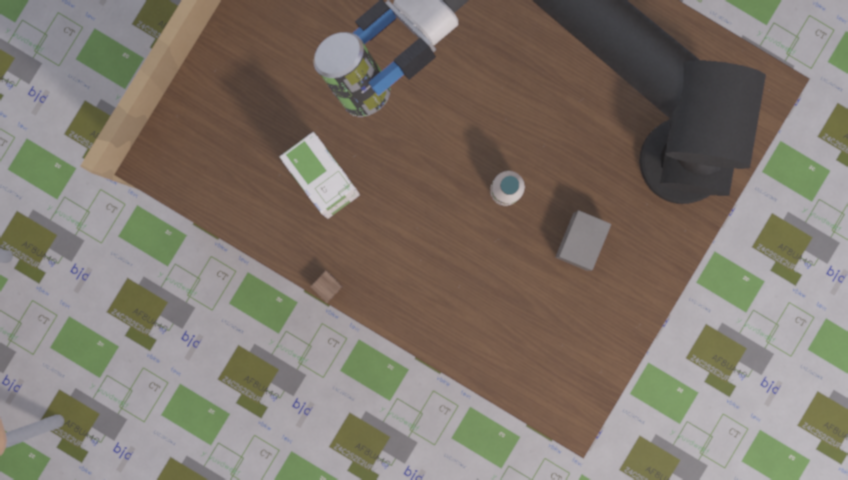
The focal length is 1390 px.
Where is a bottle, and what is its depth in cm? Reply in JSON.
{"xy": [507, 188], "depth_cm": 217.0}
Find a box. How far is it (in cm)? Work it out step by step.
Location: (319, 175)
Edge pixels: (296, 144), (342, 206)
Apparent span = √((342 - 296)² + (206 - 144)²) = 77 px
Real span ≈ 12.6 cm
Distance = focal length × real span / apparent span = 1390 × 12.6 / 77 = 227.5 cm
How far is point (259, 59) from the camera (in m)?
2.292
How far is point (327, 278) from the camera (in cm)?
224.4
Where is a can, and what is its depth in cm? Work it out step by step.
Location: (350, 73)
Edge pixels: (327, 39), (378, 109)
Apparent span = √((378 - 327)² + (109 - 39)²) = 87 px
Real span ≈ 12.4 cm
Distance = focal length × real span / apparent span = 1390 × 12.4 / 87 = 198.1 cm
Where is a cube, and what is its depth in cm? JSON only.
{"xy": [326, 286], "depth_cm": 224.3}
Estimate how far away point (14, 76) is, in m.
3.073
